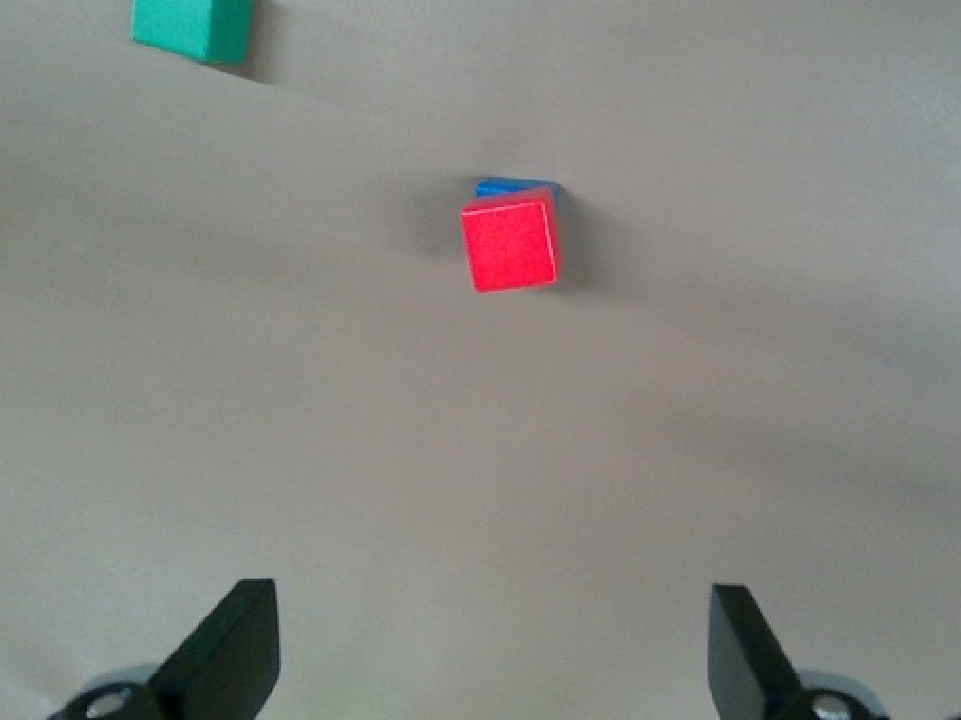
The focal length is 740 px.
Suppose this photo were printed on window glass so it reads correctly from indoors. Seen from outdoors, is the blue block at column 496, row 185 to the right or left of the green block at column 192, row 14?
Left.
Sweeping the red block at column 513, row 242 closer to the green block at column 192, row 14: fingers go on which side of the red block at column 513, row 242, left or right, in the camera view?
Right.
